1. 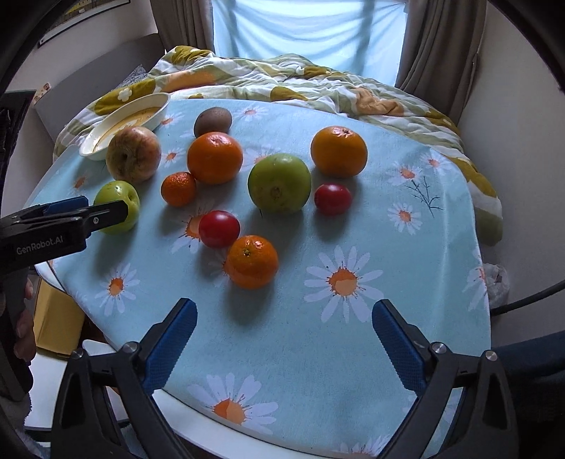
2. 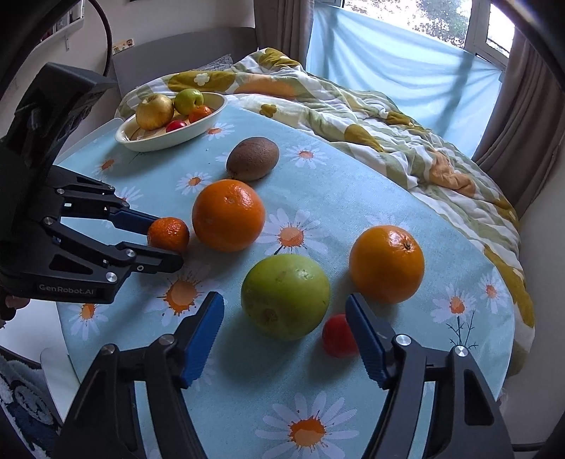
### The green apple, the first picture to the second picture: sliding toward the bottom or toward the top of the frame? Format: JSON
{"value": "toward the bottom"}

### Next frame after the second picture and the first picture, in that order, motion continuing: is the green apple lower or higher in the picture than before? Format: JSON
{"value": "higher"}

